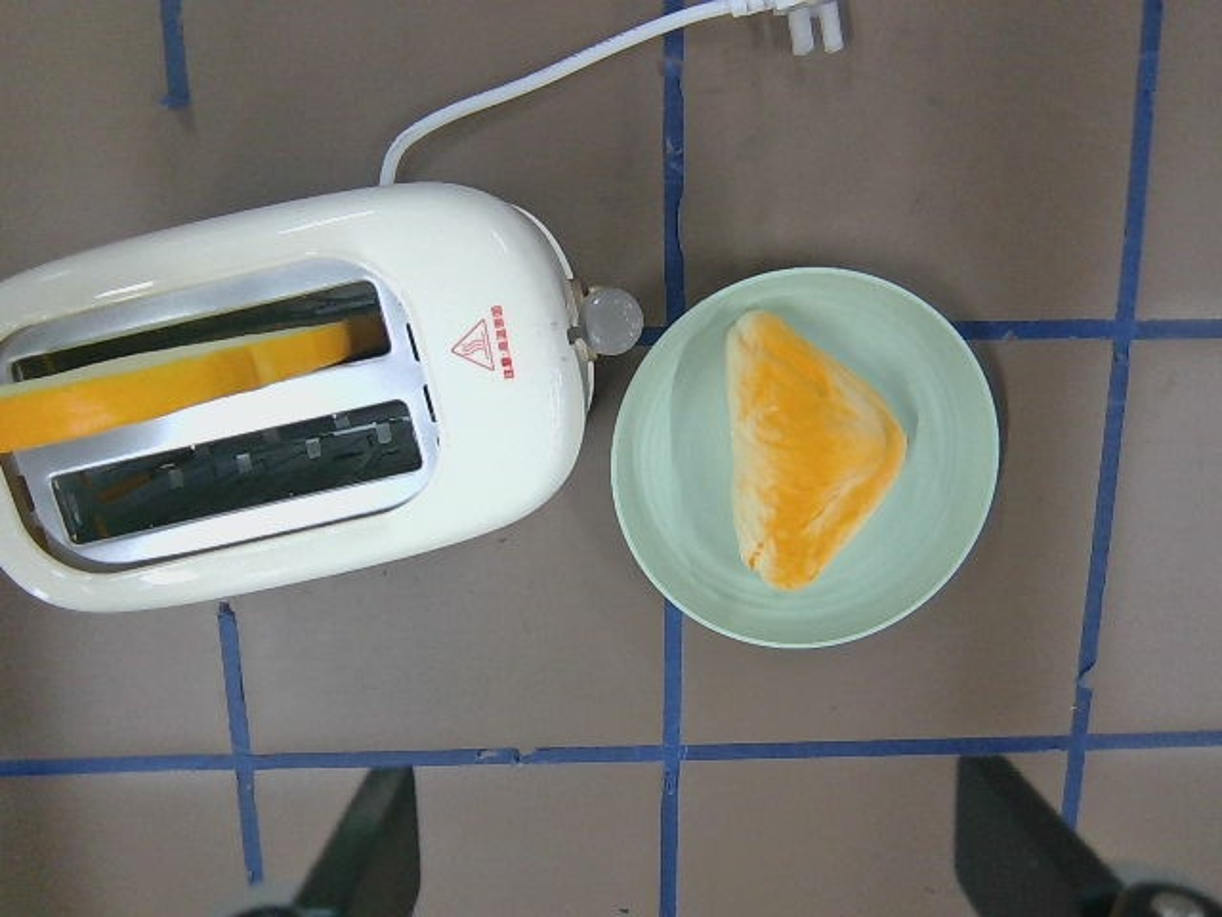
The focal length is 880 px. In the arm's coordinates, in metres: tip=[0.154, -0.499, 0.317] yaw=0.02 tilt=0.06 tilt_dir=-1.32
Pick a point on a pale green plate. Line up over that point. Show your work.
Pale green plate: pixel (936, 480)
Spot straight below the gripper: (632, 487)
Gap right in the picture ≈ 0.161 m
Gap up in the picture ≈ 0.000 m
Picture right, in the arm's axes = (cos(yaw), sin(yaw)) = (cos(0.02), sin(0.02)) = (1.000, 0.020)
Picture up, in the arm's axes = (-sin(yaw), cos(yaw)) = (-0.020, 1.000)
Move = gap right × picture right + gap up × picture up = 0.161 × (1.000, 0.020) + 0.000 × (-0.020, 1.000) = (0.161, 0.003) m
New position = tip + move = (0.154, -0.499) + (0.161, 0.003) = (0.315, -0.496) m
Length of the move = √(0.161² + 0.003²) = 0.161 m
Lined up to begin with (within 0.02 m)? 0.161 ≥ 0.02, so no
